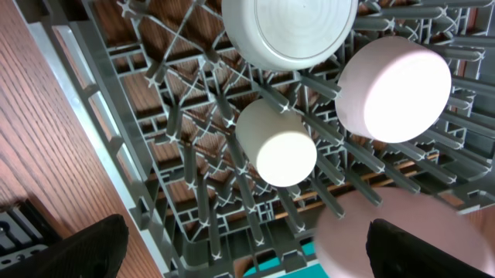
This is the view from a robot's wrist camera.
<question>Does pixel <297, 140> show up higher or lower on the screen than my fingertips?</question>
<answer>higher</answer>
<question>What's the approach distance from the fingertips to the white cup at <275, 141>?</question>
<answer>12.3 centimetres</answer>
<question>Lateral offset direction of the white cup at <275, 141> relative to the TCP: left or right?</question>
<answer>right</answer>
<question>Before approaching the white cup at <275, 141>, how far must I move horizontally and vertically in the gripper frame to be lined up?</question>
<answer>right 2.4 centimetres, then down 2.5 centimetres</answer>
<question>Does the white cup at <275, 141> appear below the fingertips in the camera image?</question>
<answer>no</answer>
